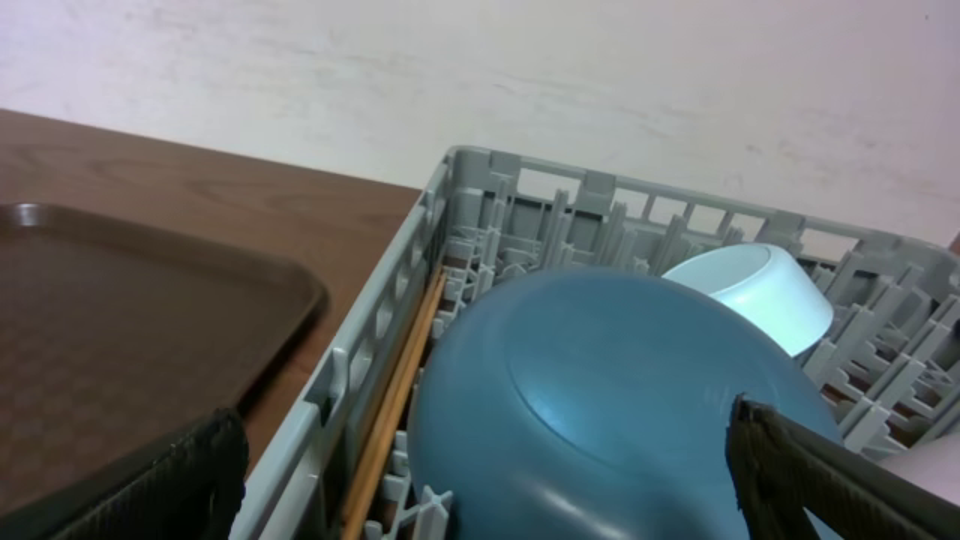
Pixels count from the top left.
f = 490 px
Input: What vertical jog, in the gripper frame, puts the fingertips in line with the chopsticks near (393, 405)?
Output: Down 11.9 cm.
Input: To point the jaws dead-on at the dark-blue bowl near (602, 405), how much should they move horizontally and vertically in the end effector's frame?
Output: Right 4.8 cm, down 5.4 cm.
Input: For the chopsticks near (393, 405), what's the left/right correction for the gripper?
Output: Left 4.8 cm.
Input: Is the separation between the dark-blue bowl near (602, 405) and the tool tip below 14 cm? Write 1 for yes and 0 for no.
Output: 1
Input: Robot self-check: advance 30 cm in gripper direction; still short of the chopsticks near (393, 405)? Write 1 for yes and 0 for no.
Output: 0
